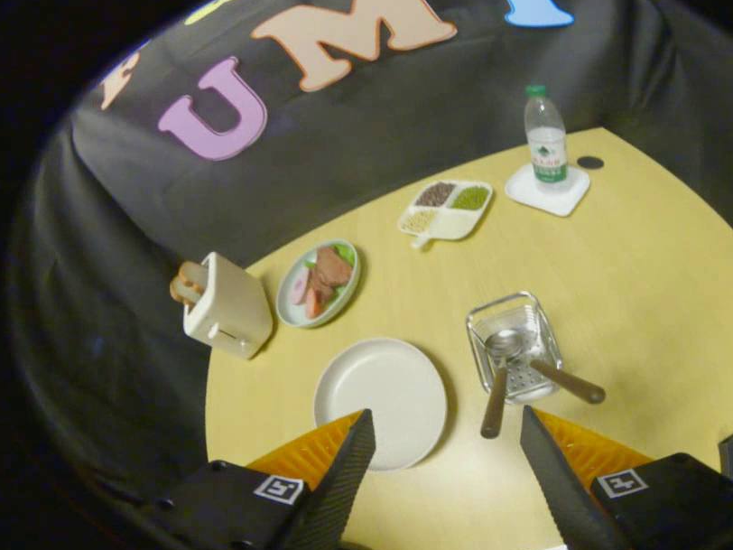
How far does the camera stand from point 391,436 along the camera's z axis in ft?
1.040

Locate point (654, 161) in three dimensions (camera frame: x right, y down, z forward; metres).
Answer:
(0.566, -0.312, 0.354)

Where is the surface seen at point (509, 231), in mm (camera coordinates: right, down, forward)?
(225, -85, 432)

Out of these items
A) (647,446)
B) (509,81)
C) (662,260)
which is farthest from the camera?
(509,81)

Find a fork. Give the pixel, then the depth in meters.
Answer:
(566, 381), 0.147 meters

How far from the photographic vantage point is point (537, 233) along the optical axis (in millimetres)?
400

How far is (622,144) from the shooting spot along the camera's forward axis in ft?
1.415

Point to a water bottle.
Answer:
(546, 136)

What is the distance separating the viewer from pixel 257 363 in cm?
56.6

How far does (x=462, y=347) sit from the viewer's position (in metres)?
0.350

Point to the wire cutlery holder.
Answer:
(514,344)

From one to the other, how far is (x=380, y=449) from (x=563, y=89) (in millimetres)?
906

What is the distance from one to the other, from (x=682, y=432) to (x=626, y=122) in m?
0.861

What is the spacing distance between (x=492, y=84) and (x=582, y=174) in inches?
13.36

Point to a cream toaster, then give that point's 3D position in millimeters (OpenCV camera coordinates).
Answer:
(227, 306), at (-271, 60, 522)

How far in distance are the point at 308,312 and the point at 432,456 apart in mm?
347

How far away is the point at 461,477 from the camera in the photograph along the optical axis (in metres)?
0.242

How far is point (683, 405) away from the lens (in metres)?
0.140

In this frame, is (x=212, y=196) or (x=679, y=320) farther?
(x=212, y=196)

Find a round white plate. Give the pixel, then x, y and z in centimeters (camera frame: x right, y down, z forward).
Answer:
(380,401), at (1.0, 18.8, 35.6)

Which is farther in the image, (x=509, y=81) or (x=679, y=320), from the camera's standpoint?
(x=509, y=81)

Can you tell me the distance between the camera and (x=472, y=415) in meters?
0.285
